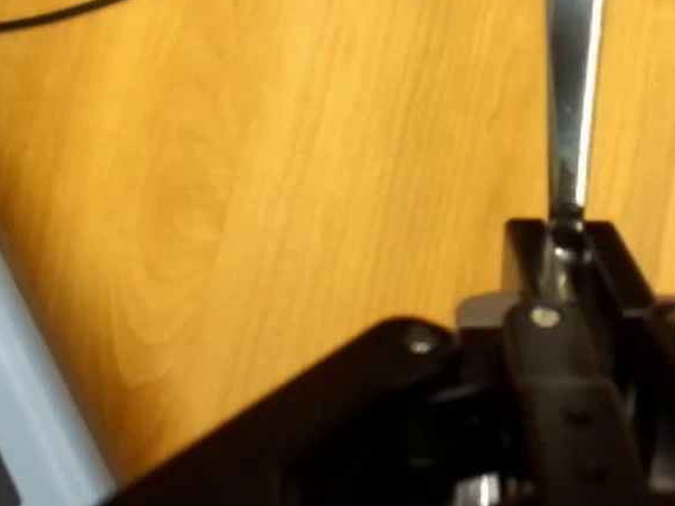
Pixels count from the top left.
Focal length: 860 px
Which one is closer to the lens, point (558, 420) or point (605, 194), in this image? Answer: point (558, 420)
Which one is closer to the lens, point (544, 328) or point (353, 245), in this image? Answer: point (544, 328)
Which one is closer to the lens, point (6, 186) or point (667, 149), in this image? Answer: point (667, 149)
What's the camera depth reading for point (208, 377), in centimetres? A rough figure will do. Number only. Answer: 28
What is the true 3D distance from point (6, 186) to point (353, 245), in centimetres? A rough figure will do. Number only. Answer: 12
